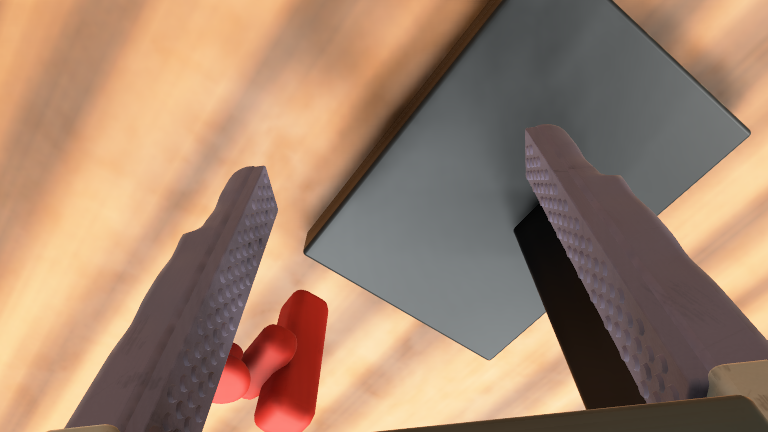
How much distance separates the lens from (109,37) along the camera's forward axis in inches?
7.86

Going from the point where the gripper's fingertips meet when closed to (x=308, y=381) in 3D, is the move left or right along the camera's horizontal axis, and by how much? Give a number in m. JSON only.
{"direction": "left", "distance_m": 0.025}

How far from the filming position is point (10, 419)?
30.8 centimetres

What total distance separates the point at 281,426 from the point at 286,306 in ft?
0.141

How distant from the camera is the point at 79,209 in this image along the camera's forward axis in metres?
0.237

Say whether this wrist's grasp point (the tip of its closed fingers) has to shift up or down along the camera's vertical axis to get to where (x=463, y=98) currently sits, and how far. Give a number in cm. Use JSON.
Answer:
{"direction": "up", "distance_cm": 2.9}

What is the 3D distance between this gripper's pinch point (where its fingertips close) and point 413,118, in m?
0.038

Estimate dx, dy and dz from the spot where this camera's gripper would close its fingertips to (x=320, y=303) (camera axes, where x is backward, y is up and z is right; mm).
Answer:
(-7, -43, -25)

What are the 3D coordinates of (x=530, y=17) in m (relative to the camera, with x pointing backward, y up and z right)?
(-0.179, 0.067, 0.050)

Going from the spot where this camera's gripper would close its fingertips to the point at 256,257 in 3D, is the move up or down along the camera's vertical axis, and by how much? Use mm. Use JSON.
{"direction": "down", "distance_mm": 26}

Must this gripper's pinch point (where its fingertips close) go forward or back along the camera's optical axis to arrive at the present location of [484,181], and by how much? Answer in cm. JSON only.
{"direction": "forward", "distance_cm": 4.3}

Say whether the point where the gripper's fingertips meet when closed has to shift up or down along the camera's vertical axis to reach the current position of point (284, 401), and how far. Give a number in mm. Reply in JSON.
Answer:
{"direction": "down", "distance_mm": 63}

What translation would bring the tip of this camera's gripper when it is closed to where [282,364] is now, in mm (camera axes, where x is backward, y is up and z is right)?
(23, -55, -32)

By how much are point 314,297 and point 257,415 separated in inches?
1.79

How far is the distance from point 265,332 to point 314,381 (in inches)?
0.78

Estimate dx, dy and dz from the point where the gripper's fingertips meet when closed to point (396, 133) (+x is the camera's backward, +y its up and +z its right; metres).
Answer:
(-0.035, 0.017, 0.001)

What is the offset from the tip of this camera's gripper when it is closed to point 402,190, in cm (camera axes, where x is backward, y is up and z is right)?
(-4.5, -0.4, 0.3)

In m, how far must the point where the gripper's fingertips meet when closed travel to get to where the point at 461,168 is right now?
0.048

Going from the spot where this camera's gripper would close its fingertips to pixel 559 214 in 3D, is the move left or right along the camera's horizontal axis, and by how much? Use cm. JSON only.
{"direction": "right", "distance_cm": 4.0}

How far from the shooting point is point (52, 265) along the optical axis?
0.829 ft
